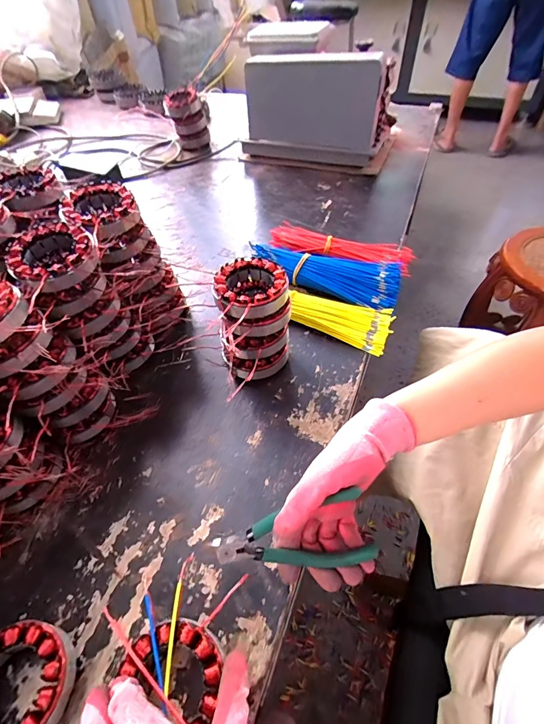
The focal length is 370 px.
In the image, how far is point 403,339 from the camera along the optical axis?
125.9 cm

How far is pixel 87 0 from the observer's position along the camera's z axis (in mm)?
1478

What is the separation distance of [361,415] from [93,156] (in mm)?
1007

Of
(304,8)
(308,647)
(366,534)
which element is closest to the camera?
(308,647)

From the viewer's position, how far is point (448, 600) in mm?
421

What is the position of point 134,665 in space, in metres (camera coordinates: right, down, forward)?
(-0.108, 0.238, 0.283)

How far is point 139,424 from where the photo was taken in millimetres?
466

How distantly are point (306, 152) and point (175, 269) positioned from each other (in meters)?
0.465

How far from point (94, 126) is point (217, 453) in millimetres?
1184

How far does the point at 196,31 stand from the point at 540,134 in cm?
198.4

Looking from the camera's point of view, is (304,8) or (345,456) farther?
(304,8)

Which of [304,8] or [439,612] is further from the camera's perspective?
[304,8]

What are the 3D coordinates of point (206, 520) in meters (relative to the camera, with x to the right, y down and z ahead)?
(-0.069, 0.166, 0.382)

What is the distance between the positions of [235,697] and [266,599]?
8.1 cm

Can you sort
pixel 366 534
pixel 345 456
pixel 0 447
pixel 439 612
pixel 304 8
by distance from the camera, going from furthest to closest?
pixel 304 8, pixel 366 534, pixel 439 612, pixel 0 447, pixel 345 456

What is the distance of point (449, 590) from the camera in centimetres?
42.6

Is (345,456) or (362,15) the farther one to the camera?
(362,15)

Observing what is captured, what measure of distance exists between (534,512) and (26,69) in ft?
5.779

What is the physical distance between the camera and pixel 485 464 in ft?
1.544

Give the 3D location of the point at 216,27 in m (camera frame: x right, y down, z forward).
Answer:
(-0.311, -1.879, 2.133)

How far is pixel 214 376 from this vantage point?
1.666 ft

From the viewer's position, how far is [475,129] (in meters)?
2.129

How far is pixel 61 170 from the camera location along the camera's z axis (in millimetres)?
871
